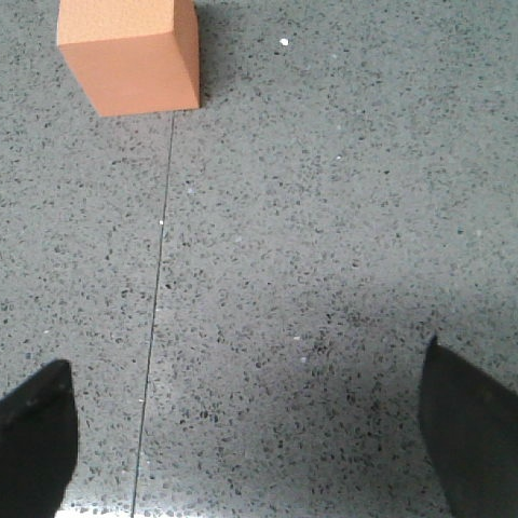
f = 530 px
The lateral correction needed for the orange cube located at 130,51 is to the left.
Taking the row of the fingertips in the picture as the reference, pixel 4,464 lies below it.
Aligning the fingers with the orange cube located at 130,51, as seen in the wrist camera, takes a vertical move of 69 mm up.
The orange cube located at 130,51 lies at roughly 265 mm from the camera.
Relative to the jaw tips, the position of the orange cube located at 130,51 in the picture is higher.
